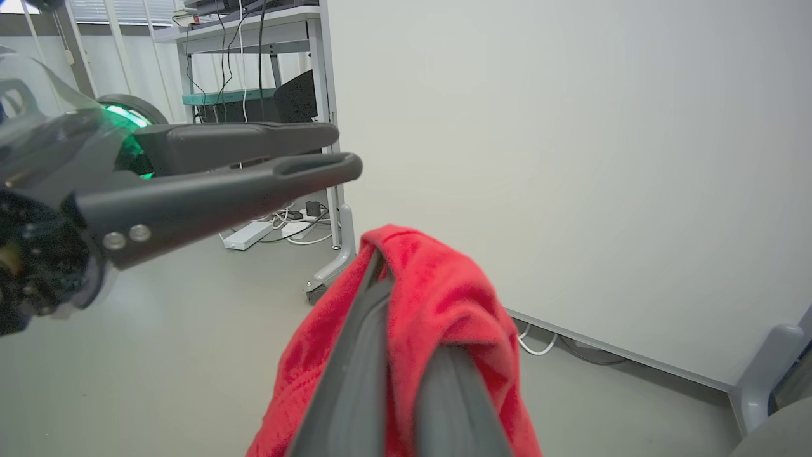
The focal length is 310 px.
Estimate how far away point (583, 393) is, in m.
0.642
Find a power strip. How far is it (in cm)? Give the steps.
Pixel: (252, 235)
Edge pixels: (228, 248), (270, 222)
Size in the image = sqrt((270 - 228)^2 + (248 - 222)^2) = 49 px
Real size: about 19.5 cm
Depth = focal length * real size / size in the image = 310 * 19.5 / 49 = 123.4 cm
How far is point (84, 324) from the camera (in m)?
0.851
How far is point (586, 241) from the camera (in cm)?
60.2
